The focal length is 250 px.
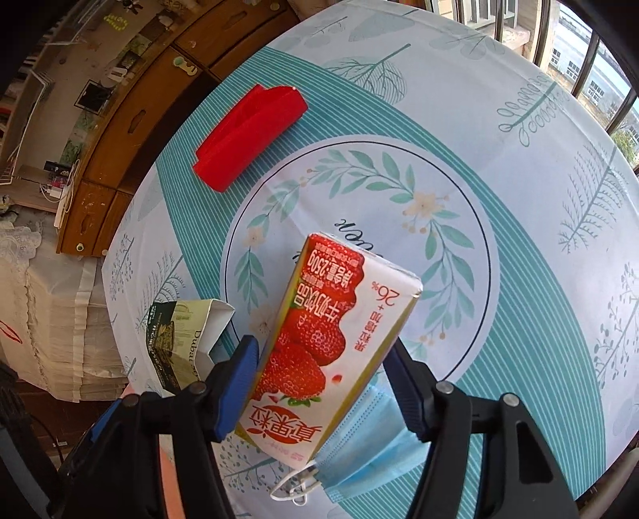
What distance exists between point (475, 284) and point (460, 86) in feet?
0.528

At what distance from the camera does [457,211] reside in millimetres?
132

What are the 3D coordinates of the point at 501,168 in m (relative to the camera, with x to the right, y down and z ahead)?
(0.122, -0.072, 0.120)

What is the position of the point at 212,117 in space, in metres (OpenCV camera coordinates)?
(-0.131, -0.193, 0.231)

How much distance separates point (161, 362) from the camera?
0.170 m

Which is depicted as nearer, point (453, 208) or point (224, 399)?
point (224, 399)

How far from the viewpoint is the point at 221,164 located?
149 millimetres

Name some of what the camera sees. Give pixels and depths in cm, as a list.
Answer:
- strawberry milk carton (331, 335): 10.3 cm
- chocolate box (184, 339): 15.1 cm
- blue face mask (371, 446): 12.5 cm

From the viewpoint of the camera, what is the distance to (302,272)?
10.5cm

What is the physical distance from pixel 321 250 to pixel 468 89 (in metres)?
0.187

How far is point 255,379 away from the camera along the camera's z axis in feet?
0.370

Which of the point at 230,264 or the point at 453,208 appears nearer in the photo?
the point at 453,208

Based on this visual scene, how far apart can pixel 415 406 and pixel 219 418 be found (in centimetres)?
6.7

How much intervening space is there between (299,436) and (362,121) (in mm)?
215

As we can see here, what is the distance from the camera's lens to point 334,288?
10.2 centimetres

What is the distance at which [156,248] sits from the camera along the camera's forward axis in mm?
243

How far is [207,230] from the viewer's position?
0.683 ft

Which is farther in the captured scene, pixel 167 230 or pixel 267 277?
pixel 167 230
